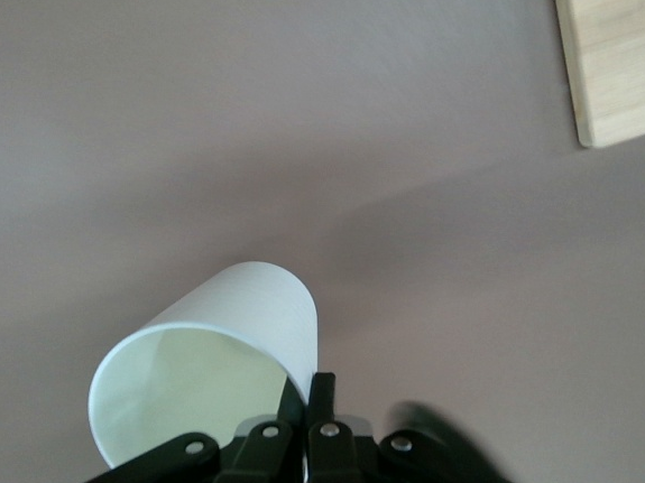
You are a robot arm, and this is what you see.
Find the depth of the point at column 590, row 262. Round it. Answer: About 27 cm.
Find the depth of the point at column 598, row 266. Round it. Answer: About 27 cm.
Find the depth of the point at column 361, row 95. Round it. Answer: About 25 cm.
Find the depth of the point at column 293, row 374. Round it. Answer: About 14 cm.
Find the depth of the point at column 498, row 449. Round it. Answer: About 32 cm.
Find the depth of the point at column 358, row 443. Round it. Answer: About 12 cm.
